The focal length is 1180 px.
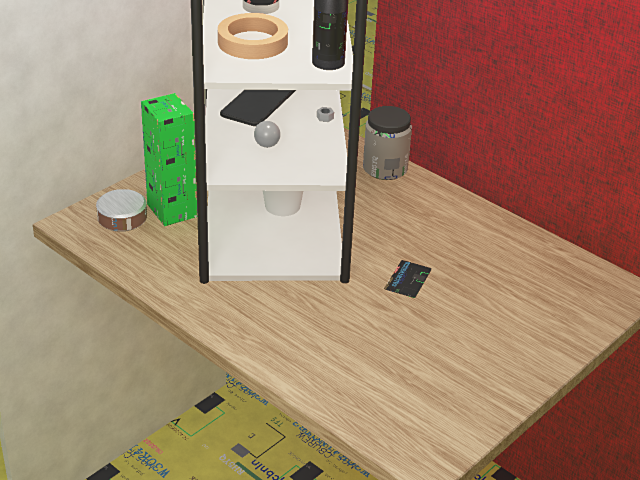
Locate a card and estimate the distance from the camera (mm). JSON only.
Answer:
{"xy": [408, 279], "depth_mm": 1928}

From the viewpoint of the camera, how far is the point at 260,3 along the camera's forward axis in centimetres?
186.3

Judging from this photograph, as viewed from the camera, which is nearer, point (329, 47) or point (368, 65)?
point (329, 47)

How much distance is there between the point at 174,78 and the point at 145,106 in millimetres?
500

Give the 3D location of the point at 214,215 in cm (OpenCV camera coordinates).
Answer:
(-18.2, -4.2, 203.6)

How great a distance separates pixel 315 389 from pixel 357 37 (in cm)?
50.9

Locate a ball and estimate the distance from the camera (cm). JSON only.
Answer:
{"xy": [267, 134], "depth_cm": 185.8}

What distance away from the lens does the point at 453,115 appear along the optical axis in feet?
8.16

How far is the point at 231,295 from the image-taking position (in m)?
1.88

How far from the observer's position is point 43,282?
2396 millimetres

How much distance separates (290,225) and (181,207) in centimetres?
18.9

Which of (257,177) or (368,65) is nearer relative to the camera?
(257,177)

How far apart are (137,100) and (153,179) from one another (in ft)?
1.37

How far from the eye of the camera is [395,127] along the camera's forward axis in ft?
6.87

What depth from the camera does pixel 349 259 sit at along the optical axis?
188.7cm

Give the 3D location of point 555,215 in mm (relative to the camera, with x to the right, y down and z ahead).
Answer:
(481, -50, 2408)

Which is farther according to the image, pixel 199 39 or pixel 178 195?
pixel 178 195

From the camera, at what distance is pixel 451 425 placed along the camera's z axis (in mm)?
1666

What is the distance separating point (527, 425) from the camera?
5.569 feet
